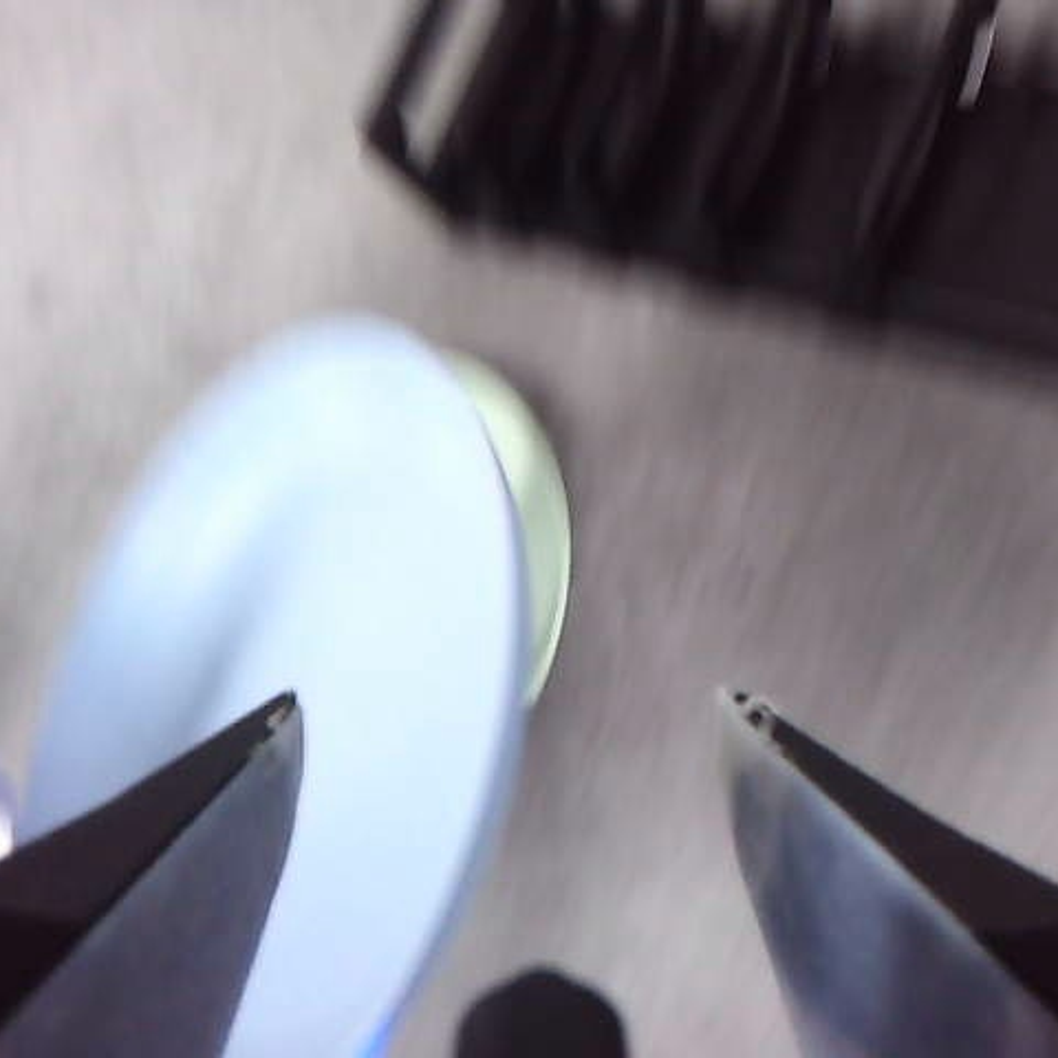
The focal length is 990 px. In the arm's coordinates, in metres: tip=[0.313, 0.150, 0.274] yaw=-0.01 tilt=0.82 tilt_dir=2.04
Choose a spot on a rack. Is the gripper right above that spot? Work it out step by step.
Rack: at (752, 155)
Spot straight below the gripper: (864, 838)
Gap right in the image ≈ -0.009 m
Gap up in the image ≈ 0.251 m
Image right, in the arm's axes = (cos(yaw), sin(yaw)) = (cos(-0.01), sin(-0.01)) = (1.000, -0.010)
Image up, in the arm's axes = (-sin(yaw), cos(yaw)) = (0.010, 1.000)
Move = gap right · image right + gap up · image up = -0.009 · (1.000, -0.010) + 0.251 · (0.010, 1.000) = (-0.006, 0.251) m
Goal = tip + move = (0.313, 0.150) + (-0.006, 0.251) = (0.307, 0.401) m
Length of the move = √((-0.006)² + 0.251²) = 0.251 m
Lined up (within 0.02 m)? 0.251 ≥ 0.02, so no
